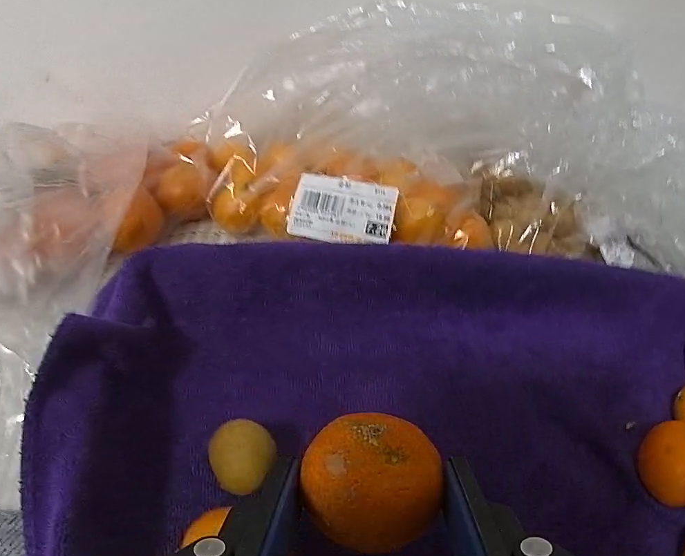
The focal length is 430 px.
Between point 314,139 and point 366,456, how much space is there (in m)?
0.199

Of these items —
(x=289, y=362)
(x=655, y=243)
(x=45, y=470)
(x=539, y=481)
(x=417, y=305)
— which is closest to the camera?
(x=45, y=470)

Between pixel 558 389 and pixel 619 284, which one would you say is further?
pixel 619 284

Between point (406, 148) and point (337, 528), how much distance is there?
22.8 cm

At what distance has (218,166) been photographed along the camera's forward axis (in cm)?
24.6

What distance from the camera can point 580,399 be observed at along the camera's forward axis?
0.173m

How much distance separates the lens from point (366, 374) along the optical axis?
0.176 m

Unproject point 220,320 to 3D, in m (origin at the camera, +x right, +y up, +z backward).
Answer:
(-0.053, -0.017, -0.179)

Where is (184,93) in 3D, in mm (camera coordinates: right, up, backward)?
(-120, 145, -289)

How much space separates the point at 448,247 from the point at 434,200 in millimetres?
57

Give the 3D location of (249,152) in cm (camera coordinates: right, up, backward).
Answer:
(-5.5, 7.7, -24.4)

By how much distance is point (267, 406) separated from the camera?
16.0 cm

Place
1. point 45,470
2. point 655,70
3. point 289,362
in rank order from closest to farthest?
1. point 45,470
2. point 289,362
3. point 655,70

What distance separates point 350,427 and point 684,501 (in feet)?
0.496

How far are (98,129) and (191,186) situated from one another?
8.4 centimetres

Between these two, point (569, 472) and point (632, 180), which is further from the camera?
point (632, 180)

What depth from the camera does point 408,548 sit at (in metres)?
0.120

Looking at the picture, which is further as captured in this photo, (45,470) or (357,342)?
(357,342)

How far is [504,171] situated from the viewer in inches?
10.47

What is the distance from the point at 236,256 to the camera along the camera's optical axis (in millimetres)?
182

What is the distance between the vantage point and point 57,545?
0.271 feet

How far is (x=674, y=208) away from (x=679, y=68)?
5.59 inches

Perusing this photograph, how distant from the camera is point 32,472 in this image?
3.82 inches
